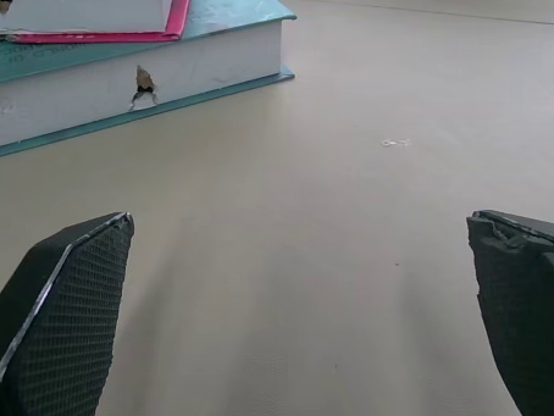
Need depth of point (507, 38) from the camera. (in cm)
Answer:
Looks like 28.8 cm.
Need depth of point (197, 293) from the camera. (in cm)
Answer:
Looks like 15.2 cm.
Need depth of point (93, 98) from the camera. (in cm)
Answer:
Looks like 20.7 cm.
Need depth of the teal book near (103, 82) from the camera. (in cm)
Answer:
Looks like 20.2 cm.
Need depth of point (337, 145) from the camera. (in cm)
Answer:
Looks like 21.3 cm.
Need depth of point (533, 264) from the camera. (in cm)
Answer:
Looks like 7.7 cm.
